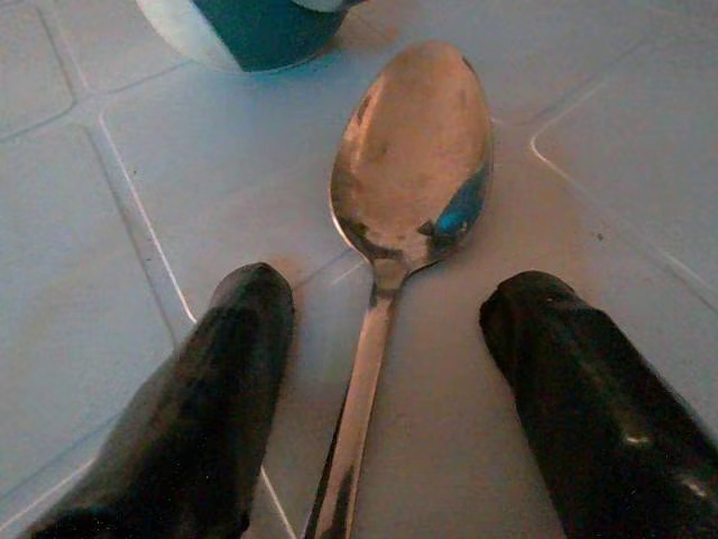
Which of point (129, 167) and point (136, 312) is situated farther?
point (129, 167)

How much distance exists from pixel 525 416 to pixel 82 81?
0.573 ft

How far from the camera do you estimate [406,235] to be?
0.11 metres

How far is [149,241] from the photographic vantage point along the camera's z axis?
0.388 feet

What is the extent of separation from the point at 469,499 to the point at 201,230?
8.9 centimetres

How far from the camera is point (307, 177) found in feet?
0.41

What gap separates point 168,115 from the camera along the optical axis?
0.479ft

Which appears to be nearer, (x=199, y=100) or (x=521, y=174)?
(x=521, y=174)

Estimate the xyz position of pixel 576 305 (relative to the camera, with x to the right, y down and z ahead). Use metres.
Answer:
(0.037, 0.008, 0.077)

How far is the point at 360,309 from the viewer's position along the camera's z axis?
0.342ft

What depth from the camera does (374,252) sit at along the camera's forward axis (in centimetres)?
11.2

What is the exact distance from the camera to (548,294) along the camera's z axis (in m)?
0.08

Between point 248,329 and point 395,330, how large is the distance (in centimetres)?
3.8

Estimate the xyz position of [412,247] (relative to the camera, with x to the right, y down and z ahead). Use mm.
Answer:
(13, -3, 111)

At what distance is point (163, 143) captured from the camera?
13.9 centimetres

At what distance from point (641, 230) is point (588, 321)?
60 millimetres

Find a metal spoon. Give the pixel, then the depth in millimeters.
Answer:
[411,157], 115 millimeters

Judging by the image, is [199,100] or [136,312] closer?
[136,312]
